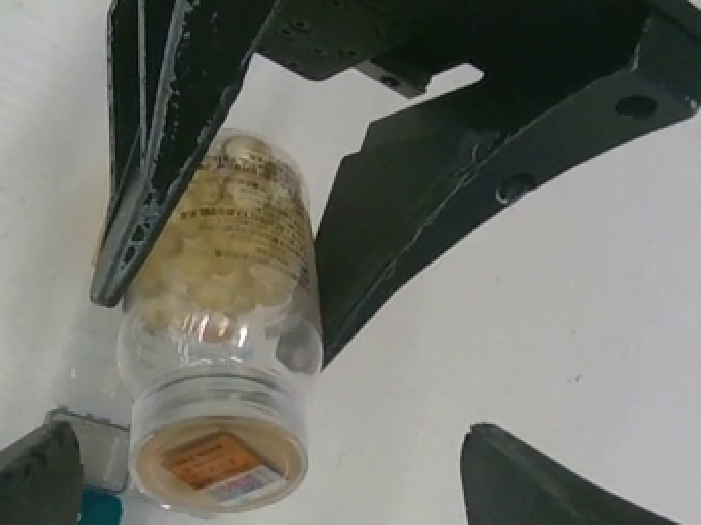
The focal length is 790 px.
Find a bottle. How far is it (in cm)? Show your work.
Pixel: (221, 331)
Edge pixels: (122, 321), (319, 321)
Size in the image = 319 − 122 = 197 px
Actual size ≈ 4.7 cm
Distance = focal length × actual size / size in the image = 790 × 4.7 / 197 = 18.8 cm
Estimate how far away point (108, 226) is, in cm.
19.6
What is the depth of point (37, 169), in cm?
33.3
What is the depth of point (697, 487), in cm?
52.9
